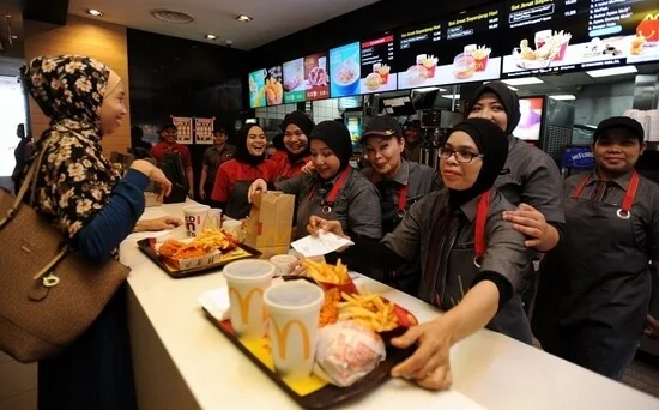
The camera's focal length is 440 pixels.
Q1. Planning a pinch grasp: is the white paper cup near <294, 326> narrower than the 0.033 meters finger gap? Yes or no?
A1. No.

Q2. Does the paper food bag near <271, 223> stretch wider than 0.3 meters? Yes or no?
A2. No.

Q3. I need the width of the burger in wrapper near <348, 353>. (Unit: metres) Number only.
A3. 0.112

